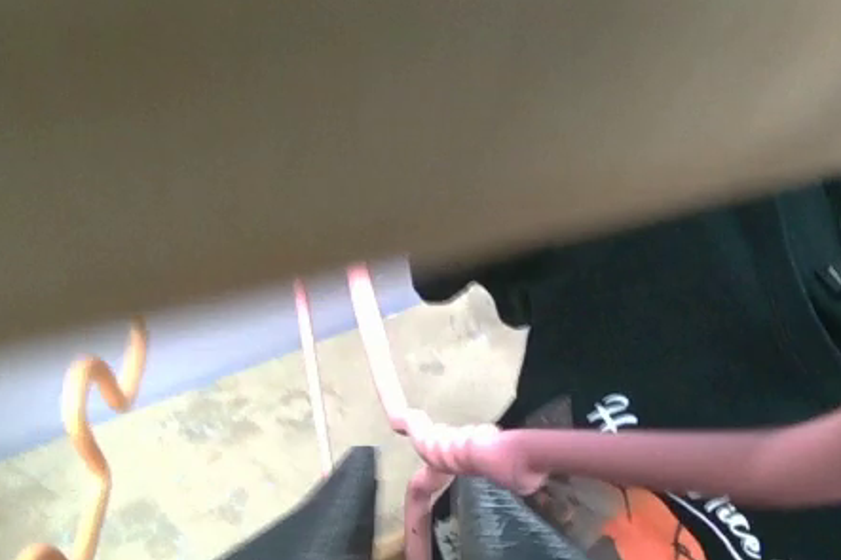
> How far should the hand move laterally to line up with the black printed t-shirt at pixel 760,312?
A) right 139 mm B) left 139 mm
A
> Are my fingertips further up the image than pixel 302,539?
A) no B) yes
B
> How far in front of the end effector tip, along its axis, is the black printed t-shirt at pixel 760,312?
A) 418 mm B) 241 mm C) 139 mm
C
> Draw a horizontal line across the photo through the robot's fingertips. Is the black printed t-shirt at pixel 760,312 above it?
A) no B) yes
B
